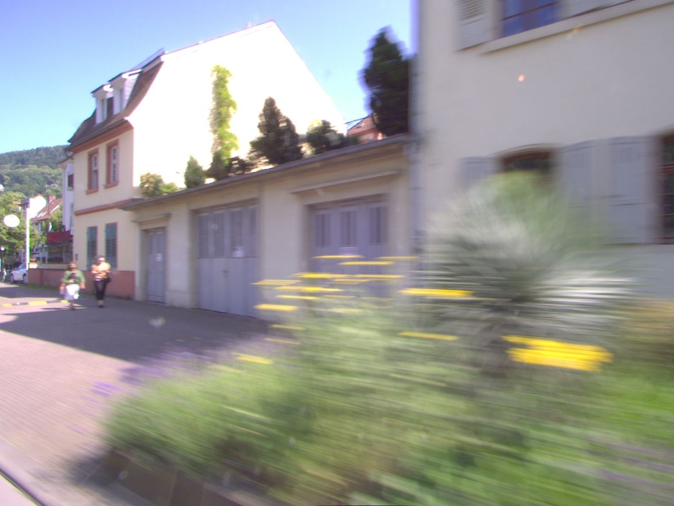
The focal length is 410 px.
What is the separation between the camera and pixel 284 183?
1042 cm

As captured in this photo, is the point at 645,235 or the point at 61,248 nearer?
the point at 645,235

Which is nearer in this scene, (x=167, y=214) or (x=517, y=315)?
(x=517, y=315)

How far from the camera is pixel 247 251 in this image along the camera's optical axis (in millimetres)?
11991

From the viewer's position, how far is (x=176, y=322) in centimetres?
1081

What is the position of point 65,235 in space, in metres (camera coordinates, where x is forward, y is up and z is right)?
(34.04, 1.28, -21.23)

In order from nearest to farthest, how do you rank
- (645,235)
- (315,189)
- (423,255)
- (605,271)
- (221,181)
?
(605,271)
(645,235)
(423,255)
(315,189)
(221,181)

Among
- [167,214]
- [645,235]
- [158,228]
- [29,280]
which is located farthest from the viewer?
[29,280]

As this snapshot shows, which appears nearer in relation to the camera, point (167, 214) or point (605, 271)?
point (605, 271)

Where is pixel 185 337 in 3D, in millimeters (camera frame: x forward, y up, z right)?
(8542, -1653, -3047)

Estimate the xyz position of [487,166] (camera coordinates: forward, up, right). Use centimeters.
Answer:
(672, 138, 250)

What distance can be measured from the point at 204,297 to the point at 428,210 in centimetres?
896

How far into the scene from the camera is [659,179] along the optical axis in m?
5.50

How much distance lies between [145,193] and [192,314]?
8092mm

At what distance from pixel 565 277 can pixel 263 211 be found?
30.4 ft

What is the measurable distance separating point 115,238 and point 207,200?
26.9ft

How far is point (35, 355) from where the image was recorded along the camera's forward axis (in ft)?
22.3

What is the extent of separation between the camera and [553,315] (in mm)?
2395

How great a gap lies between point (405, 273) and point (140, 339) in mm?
5335

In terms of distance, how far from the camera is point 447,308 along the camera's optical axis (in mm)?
2624

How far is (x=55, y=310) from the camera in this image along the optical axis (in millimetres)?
13570

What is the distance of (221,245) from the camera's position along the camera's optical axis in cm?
1302

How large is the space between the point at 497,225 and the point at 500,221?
0.05 meters
